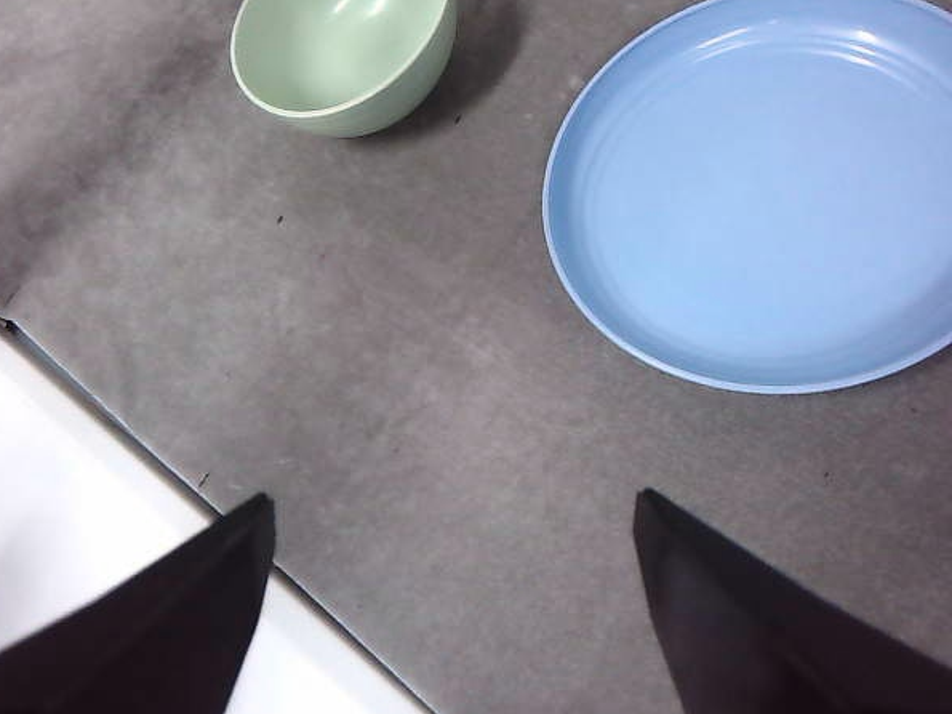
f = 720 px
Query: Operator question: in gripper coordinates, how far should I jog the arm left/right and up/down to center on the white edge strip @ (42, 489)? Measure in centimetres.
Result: Shift 24.4 centimetres left and 16.5 centimetres down.
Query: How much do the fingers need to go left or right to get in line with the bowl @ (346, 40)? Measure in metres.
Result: Roughly 0.068 metres left for the bowl @ (346, 40).
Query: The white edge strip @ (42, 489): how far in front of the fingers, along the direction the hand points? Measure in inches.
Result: 10.5 inches in the pointing direction.
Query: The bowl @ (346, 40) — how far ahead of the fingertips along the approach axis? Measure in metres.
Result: About 0.399 metres along the axis.
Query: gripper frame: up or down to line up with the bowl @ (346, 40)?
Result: Move the gripper up.
